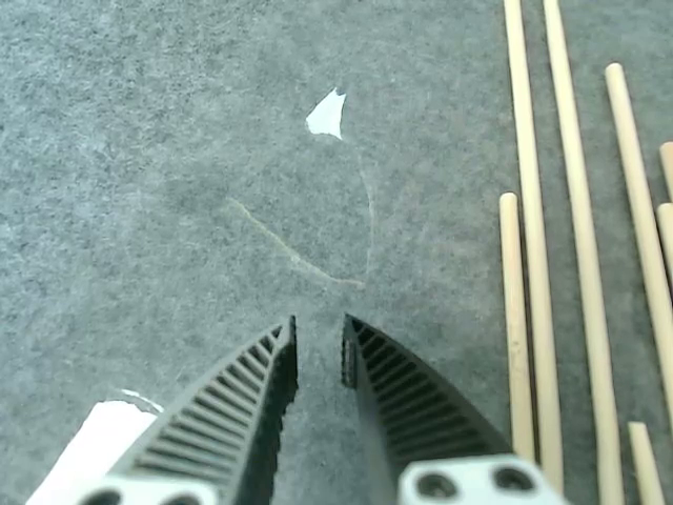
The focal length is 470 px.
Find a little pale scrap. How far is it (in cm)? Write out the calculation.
Location: (328, 115)
Edges: (311, 110), (341, 113)
Span in the image = sqrt((341 - 311)^2 + (113 - 110)^2) = 30 px
True span: about 1.1 cm
Distance = focal length * true span / span in the image = 470 * 1.1 / 30 = 17.2 cm
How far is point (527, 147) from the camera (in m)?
0.168
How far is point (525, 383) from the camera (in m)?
0.145
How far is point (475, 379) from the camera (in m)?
0.150
